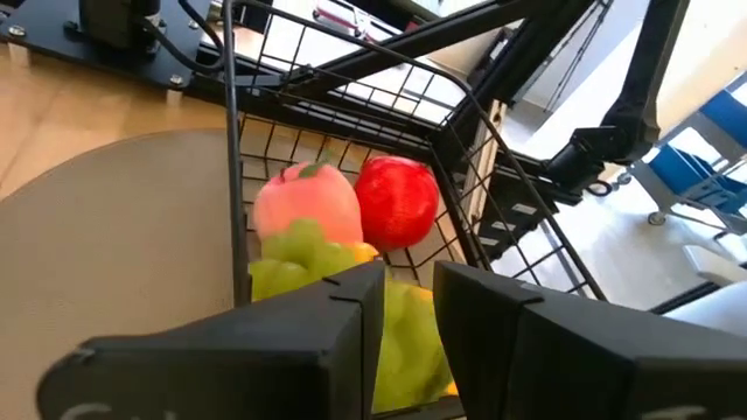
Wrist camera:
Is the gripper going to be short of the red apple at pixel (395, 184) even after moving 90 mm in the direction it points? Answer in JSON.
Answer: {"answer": true}
